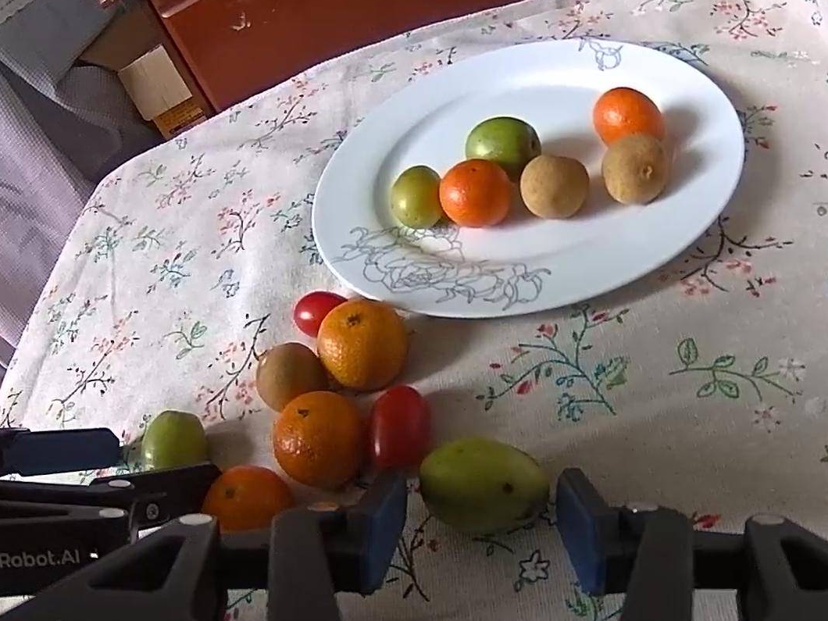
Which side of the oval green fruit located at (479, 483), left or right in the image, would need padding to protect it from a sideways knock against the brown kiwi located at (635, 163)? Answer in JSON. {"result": "right"}
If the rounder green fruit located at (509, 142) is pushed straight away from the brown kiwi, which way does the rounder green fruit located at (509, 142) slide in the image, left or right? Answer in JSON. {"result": "left"}
